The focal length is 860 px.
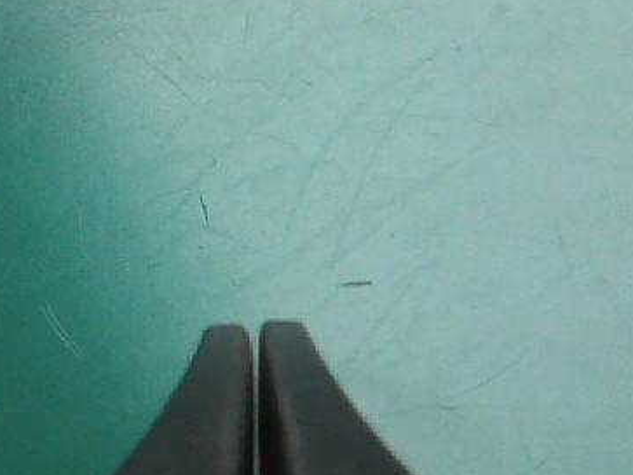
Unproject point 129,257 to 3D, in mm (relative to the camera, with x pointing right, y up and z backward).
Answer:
(-55, -6, -250)

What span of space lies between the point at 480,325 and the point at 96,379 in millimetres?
107

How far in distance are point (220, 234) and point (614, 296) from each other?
112 millimetres

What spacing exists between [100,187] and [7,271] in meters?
0.036

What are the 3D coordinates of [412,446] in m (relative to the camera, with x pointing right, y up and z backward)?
(0.025, -0.054, -0.236)

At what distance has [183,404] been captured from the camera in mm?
94

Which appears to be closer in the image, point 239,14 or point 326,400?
point 326,400

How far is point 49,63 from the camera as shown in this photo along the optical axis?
27.1 centimetres

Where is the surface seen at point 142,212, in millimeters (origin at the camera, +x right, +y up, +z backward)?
(-52, 7, -255)

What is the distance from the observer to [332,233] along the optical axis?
10.05 inches

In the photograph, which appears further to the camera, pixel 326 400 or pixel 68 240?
pixel 68 240

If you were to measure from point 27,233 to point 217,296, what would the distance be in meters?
0.060

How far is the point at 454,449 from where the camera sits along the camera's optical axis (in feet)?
0.776

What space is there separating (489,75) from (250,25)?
0.078m

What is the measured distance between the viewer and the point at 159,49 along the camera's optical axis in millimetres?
274

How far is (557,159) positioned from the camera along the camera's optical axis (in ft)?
0.870

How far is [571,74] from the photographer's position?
27.5 centimetres

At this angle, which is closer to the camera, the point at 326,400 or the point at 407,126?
the point at 326,400

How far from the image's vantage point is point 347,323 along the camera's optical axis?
0.247 m

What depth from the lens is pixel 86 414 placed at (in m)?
0.235
